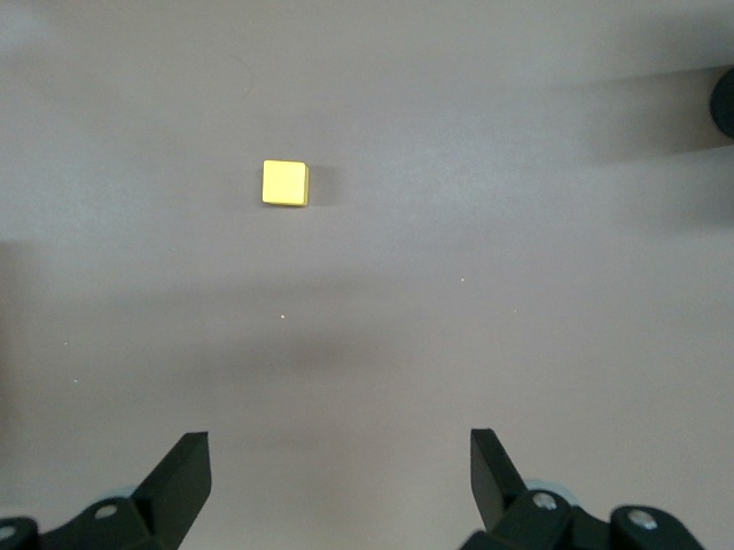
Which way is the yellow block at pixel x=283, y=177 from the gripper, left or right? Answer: Confirmed: left.
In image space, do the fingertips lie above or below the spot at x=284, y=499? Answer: In the picture, the fingertips are above the spot at x=284, y=499.
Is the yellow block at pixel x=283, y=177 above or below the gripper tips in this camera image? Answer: In the camera image, the yellow block at pixel x=283, y=177 is above the gripper tips.
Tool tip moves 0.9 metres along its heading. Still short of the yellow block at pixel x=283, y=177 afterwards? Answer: nope
